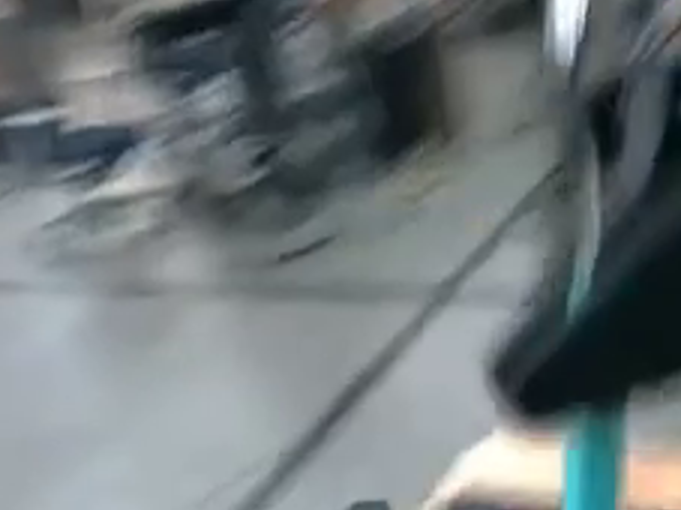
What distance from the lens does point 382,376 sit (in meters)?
2.950

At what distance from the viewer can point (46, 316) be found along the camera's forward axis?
13.483ft

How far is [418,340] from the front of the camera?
3109mm

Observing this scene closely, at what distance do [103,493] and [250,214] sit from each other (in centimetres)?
206.4

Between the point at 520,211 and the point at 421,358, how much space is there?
120.3cm

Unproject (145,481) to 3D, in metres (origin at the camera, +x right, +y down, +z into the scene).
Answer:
(-0.541, 0.639, 2.726)

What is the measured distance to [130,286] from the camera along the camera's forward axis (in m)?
4.239

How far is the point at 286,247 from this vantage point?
13.983 ft

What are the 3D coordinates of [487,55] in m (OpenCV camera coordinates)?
(0.861, -1.132, 5.713)

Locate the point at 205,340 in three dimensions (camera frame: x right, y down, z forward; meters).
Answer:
(-0.472, 0.313, 3.513)

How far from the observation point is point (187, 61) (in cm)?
419.5

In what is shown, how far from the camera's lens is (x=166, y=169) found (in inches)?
190.49

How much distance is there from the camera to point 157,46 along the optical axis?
162.14 inches

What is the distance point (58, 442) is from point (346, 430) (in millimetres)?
961

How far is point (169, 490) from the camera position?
2.644 meters
